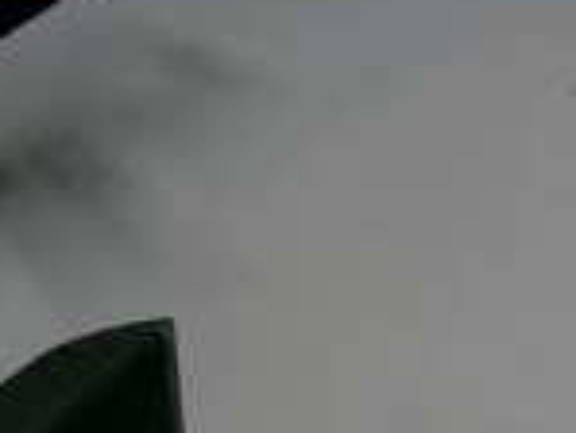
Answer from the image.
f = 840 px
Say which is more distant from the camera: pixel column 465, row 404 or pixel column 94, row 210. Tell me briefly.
That would be pixel column 94, row 210.
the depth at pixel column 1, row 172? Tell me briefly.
Close to 0.447 meters.
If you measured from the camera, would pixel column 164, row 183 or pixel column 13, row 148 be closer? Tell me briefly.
Pixel column 164, row 183 is nearer the lens.
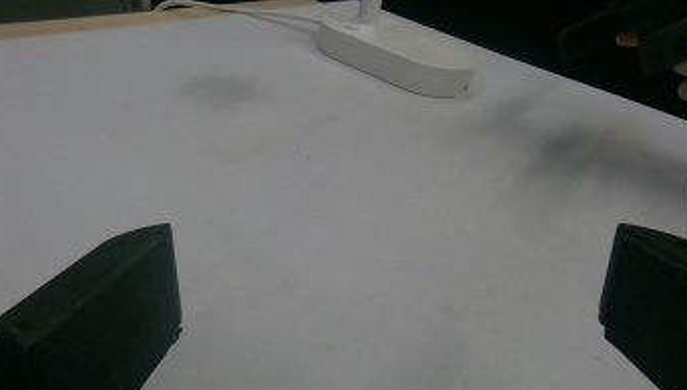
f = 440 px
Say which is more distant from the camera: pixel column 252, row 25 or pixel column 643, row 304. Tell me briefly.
That would be pixel column 252, row 25.
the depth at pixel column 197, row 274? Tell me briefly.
Close to 0.201 meters.
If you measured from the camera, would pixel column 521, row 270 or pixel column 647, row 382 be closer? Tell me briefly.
Pixel column 647, row 382 is nearer the lens.
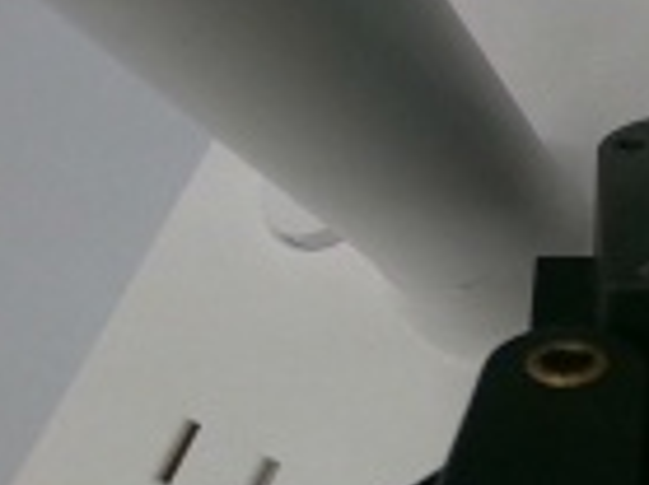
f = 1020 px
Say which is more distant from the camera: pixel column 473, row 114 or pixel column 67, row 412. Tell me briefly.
That would be pixel column 67, row 412.
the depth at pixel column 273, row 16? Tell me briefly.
Close to 0.068 meters.
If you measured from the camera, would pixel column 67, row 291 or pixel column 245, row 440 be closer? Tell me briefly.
Pixel column 245, row 440 is nearer the lens.
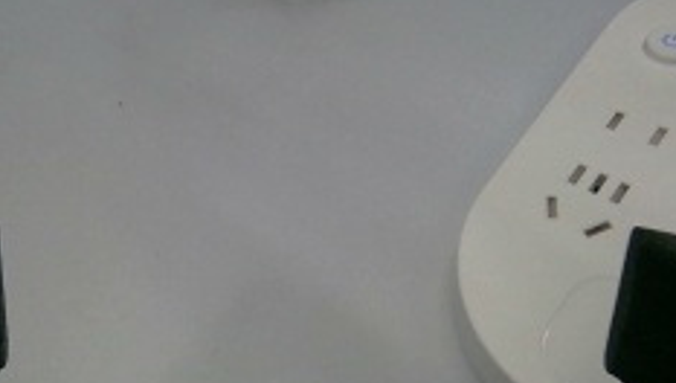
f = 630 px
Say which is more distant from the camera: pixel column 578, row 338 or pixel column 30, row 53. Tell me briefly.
That would be pixel column 30, row 53.
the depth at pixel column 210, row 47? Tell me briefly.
Close to 0.306 meters.
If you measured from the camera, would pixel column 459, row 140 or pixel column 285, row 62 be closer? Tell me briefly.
Pixel column 459, row 140 is nearer the lens.
